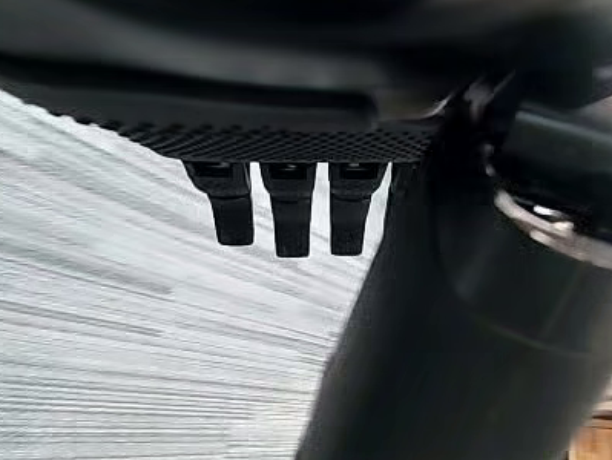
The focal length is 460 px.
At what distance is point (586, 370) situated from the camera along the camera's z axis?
6.4 centimetres

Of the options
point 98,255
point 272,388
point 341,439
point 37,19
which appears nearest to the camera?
point 37,19

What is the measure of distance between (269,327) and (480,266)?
3.147ft

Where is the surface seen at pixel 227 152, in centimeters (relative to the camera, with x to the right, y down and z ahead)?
(-1.5, -1.5, 9.1)

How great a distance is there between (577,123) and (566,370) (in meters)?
0.034

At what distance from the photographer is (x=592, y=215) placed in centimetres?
6.3

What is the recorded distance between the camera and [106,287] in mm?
732

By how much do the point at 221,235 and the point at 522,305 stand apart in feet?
0.461

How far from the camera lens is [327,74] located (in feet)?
0.203

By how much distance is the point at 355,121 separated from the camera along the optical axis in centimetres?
7.0

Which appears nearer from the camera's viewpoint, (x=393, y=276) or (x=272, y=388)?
(x=393, y=276)

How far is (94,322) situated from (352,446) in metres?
0.725

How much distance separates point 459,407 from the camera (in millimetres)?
68

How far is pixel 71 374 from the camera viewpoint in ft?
2.239

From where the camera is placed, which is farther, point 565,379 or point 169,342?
point 169,342

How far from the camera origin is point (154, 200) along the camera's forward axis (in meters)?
0.813

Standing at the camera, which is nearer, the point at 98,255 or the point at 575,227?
the point at 575,227

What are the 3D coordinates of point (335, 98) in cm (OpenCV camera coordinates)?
(0.4, -1.8, 6.5)

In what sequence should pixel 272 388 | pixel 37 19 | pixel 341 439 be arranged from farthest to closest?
pixel 272 388
pixel 341 439
pixel 37 19

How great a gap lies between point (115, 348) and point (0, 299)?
0.179m

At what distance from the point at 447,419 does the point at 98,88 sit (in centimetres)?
6.9

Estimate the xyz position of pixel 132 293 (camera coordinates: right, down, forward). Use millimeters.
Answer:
(-283, 105, 763)

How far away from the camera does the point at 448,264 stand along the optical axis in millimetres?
65
